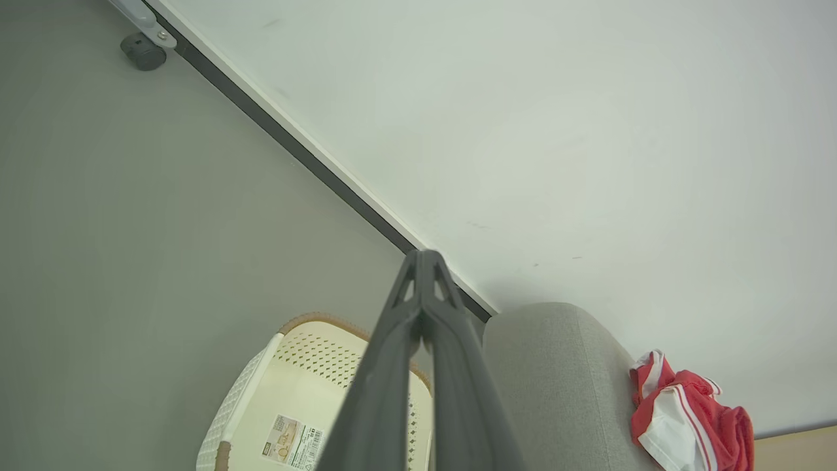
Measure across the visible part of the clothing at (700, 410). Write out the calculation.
True size ≈ 16.7 cm
Edge pixels: (635, 410), (745, 410)
Apparent size = 745 - 635 = 110 px
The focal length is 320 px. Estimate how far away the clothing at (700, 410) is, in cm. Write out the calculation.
Depth = focal length × true size / apparent size = 320 × 16.7 / 110 = 48.6 cm
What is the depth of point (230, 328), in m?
0.466
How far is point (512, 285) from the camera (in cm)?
84.8
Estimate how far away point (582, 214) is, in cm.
68.6
